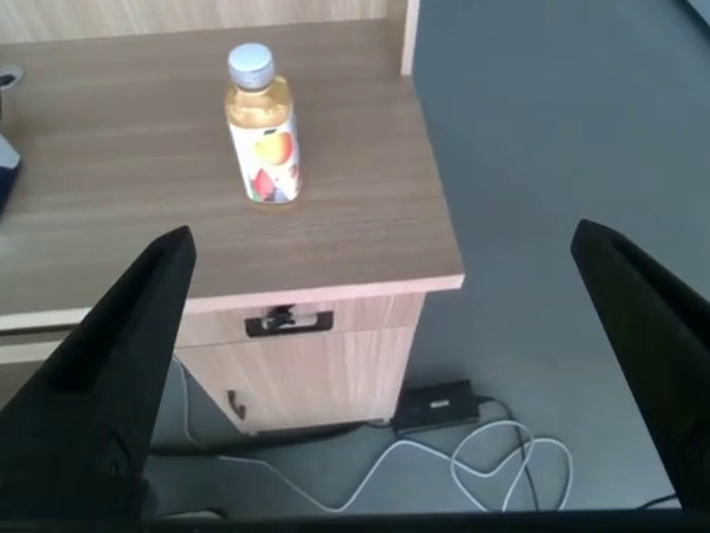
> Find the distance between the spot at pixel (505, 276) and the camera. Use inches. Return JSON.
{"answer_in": 53.8}
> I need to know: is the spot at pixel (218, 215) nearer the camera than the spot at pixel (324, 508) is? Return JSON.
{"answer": true}
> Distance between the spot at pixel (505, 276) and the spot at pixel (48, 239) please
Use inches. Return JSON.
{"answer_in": 44.6}
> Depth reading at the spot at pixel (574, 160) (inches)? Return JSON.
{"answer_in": 63.7}
